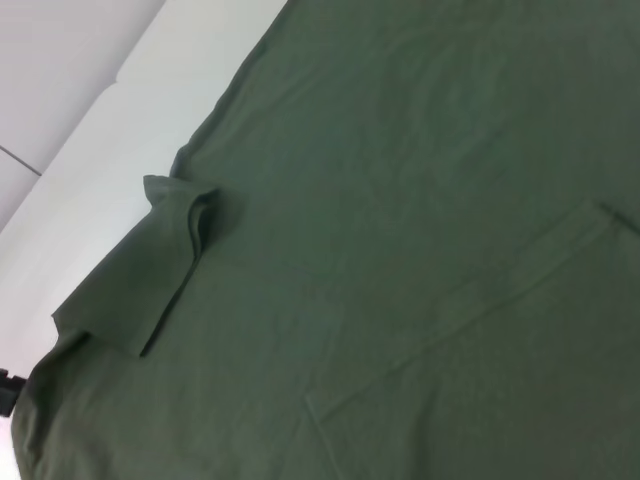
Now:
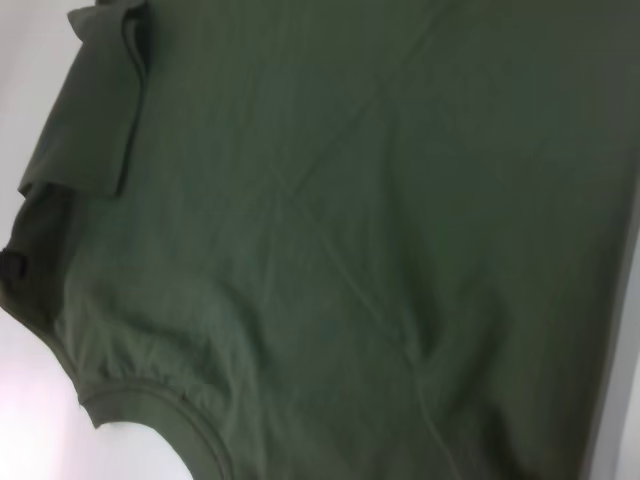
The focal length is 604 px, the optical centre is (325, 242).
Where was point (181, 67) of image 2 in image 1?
[234, 258]
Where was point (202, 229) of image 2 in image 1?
[214, 420]
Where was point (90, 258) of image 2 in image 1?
[93, 410]
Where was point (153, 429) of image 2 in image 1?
out of view
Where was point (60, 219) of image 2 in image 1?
[75, 360]
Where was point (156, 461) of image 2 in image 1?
out of view
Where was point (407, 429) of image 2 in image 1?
out of view
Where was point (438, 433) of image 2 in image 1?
out of view
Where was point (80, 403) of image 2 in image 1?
out of view
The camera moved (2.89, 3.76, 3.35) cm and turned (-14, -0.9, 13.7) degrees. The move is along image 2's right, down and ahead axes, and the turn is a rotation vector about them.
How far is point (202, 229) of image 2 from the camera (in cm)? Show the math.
Same point in image 1: (214, 420)
Lens distortion: small
Corrected for the turn = (214, 420) rotated by (14, 0.9, -13.7) degrees = (254, 287)
Shift in y = 287 - 229 = 58 px
Pixels from centre = 287 - 242 = 45 px
Depth = (focal length × move down - pixels from centre × move ahead) / shift = (604 × 3.76 - 45 × 3.35) / 58 = (2271.04 - 150.75) / 58 = 2120.29 / 58 = 36.6 cm
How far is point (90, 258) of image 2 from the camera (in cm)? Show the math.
Same point in image 1: (93, 410)
Lens distortion: small
Corrected for the turn = (93, 410) rotated by (14, 0.9, -13.7) degrees = (141, 305)
Shift in x = 141 - 90 = 51 px
Pixels from centre = 141 - 325 = -184 px
Depth = (focal length × move right - pixels from centre × move ahead) / shift = (604 × 2.89 - (-184) × 3.35) / 51 = (1745.56 - (-616.4)) / 51 = 2361.96 / 51 = 46.3 cm
